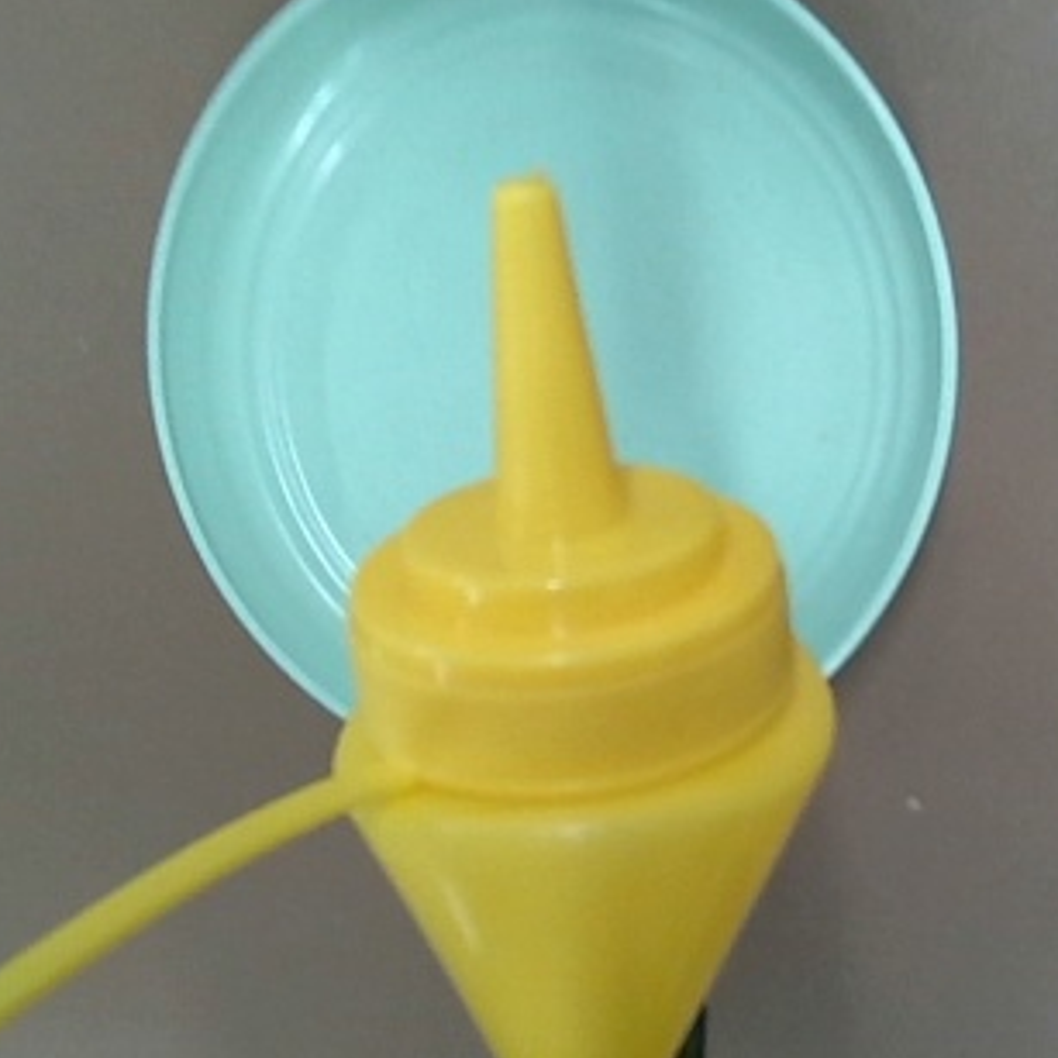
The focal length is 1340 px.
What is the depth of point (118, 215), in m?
0.356
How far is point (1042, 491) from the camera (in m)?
0.310
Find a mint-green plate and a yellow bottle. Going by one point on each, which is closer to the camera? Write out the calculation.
Mint-green plate: pixel (766, 287), depth ≈ 31.2 cm
Yellow bottle: pixel (591, 684), depth ≈ 10.9 cm
Depths: 10.9 < 31.2
Answer: yellow bottle
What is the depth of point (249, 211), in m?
0.333
